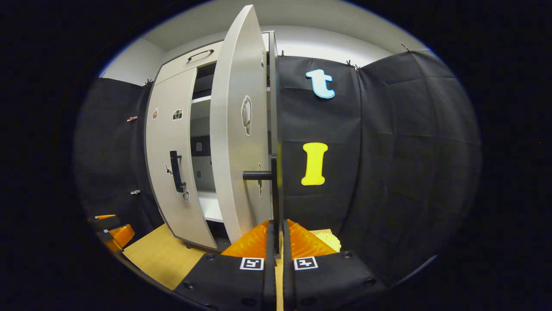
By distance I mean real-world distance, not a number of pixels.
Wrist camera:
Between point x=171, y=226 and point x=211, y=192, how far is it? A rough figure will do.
about 28 cm
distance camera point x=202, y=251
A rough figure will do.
about 38 cm
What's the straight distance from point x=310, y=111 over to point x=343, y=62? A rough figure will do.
about 52 cm
